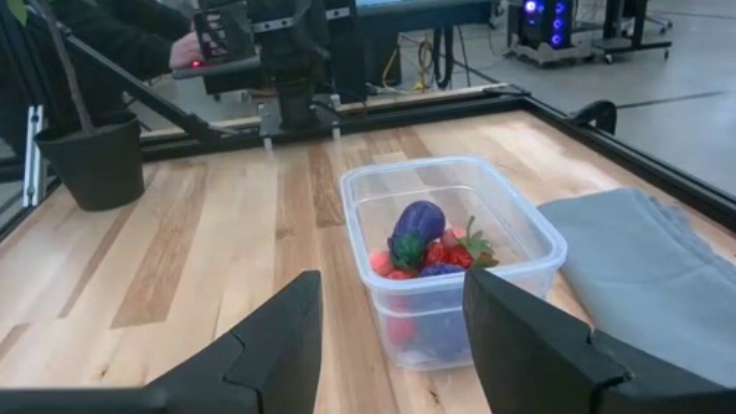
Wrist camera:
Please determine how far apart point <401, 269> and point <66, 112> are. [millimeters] ~570 mm
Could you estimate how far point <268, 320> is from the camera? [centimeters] It's roughly 7.8 cm from the lens.
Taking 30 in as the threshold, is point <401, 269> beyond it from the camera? Nope
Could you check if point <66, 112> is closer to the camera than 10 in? Nope
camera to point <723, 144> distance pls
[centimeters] The camera is 257.9 cm from point <723, 144>.
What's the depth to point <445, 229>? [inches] It's 15.7 in away.
